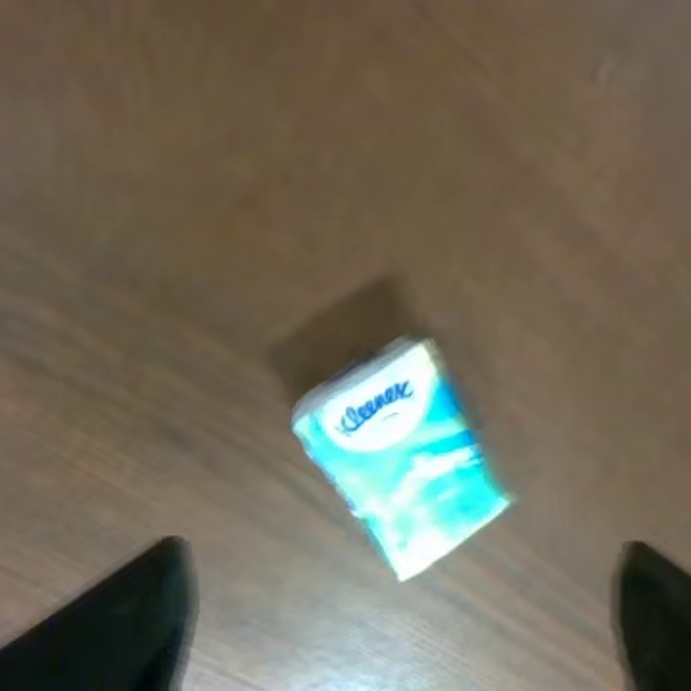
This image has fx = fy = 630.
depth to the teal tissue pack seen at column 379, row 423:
8.0 in
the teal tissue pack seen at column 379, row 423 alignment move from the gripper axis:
0.3 in left and 1.5 in down
